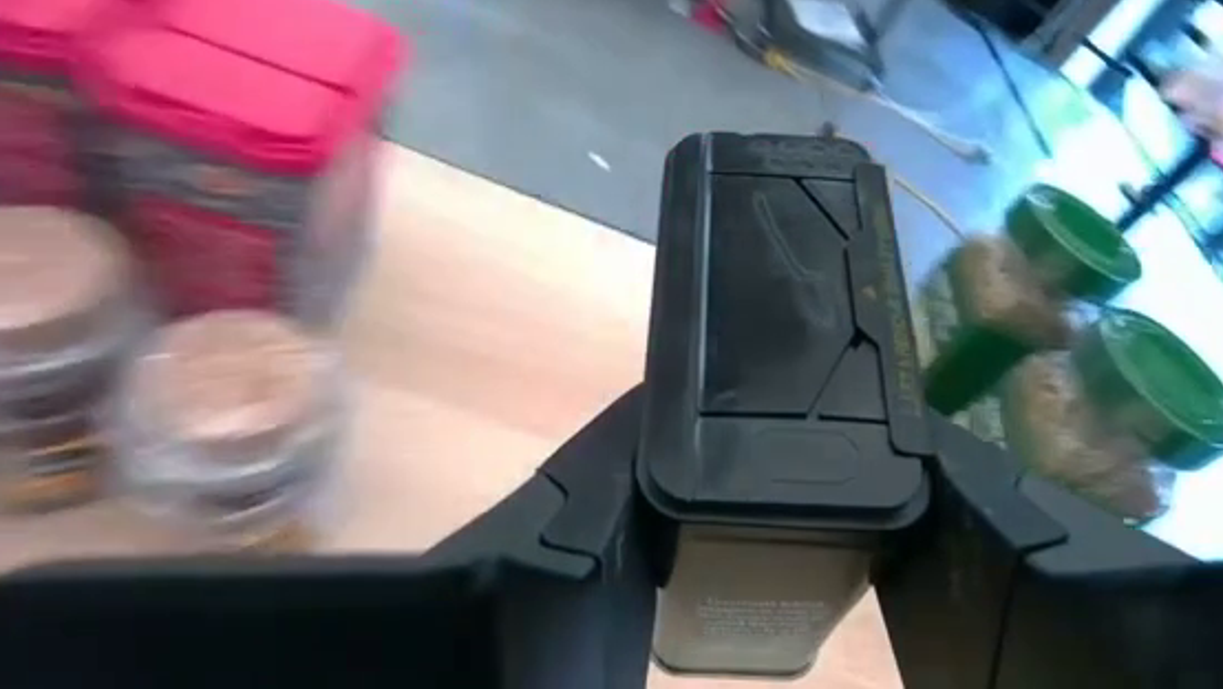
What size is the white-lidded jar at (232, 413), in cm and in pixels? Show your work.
Actual size ~ 4.4 cm
Opposite edges: (201, 530), (259, 312)
Size in the image = sqrt((259 - 201)**2 + (530 - 312)**2) = 226 px
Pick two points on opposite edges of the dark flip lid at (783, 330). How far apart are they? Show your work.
Actual size ~ 3.1 cm
Opposite edges: (651, 323), (909, 338)
Size in the image = sqrt((909 - 651)**2 + (338 - 323)**2) = 258 px
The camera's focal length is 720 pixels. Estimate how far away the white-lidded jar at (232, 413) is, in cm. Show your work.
Distance = focal length * actual size / size in the image = 720 * 4.4 / 226 = 14.0 cm
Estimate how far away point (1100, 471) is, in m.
0.192
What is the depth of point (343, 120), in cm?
16.2
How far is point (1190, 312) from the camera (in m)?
2.749
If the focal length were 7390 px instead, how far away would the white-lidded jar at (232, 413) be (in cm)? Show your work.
Distance = focal length * actual size / size in the image = 7390 * 4.4 / 226 = 143.9 cm
